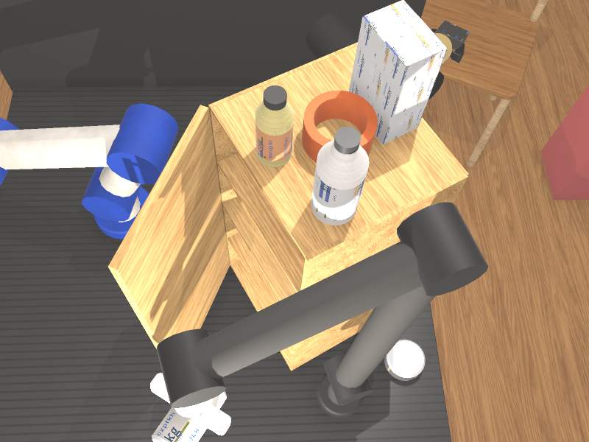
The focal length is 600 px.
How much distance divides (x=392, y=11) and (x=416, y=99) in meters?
0.121

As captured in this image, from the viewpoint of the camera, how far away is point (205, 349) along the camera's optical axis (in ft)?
2.480

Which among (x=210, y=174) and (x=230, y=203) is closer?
(x=210, y=174)

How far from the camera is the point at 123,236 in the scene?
1.434m

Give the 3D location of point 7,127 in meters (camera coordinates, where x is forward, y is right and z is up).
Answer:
(1.275, -0.608, 0.197)

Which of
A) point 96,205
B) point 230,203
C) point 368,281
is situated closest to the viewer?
point 368,281

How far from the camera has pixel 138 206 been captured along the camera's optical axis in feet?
4.729

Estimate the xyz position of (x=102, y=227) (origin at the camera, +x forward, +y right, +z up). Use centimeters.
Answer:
(142.8, -45.5, -1.5)

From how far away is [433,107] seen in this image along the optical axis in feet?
8.609

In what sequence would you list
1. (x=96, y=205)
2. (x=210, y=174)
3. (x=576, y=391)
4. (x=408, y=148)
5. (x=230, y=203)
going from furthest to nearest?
(x=576, y=391)
(x=96, y=205)
(x=230, y=203)
(x=210, y=174)
(x=408, y=148)

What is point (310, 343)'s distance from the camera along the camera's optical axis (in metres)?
1.202

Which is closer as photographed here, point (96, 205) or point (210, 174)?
point (210, 174)

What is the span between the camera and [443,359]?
2.107 m

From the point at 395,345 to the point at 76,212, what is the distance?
0.831 meters

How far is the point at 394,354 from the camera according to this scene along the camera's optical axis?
1.313 metres

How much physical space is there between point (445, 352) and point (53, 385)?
1345mm

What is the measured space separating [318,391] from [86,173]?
2.620 feet

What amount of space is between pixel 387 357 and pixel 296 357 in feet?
0.698

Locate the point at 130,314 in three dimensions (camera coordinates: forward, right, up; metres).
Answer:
(1.366, -0.372, -0.212)

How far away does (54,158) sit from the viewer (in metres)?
1.201

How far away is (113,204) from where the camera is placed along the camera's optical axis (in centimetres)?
131.4

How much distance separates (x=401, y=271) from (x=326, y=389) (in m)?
0.683
